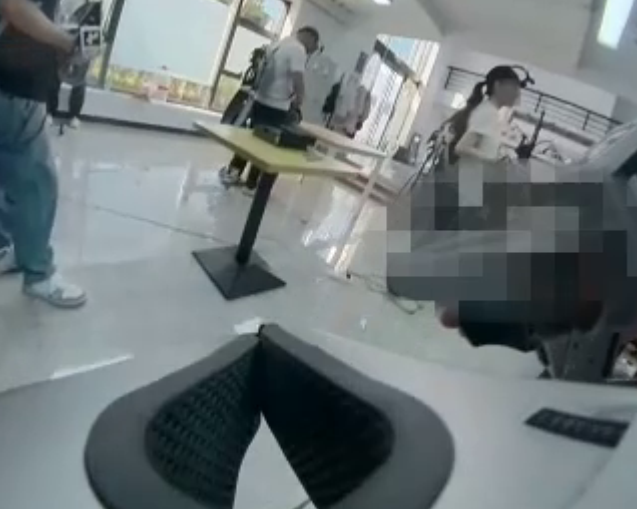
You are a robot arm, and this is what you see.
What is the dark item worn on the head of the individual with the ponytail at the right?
A cap

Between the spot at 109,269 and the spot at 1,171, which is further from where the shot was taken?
The spot at 109,269

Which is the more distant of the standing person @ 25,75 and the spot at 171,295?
The spot at 171,295

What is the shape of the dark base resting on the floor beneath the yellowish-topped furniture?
The base is a flat, four-sided plate.

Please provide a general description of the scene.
The photo shows a bright indoor space with a glossy pale floor, large windows and several people standing about. A table with a yellowish top stands near the middle, and part of the right side is obscured by pixelation. Two dark gripper fingers with textured inner surfaces appear in the foreground above a white surface.

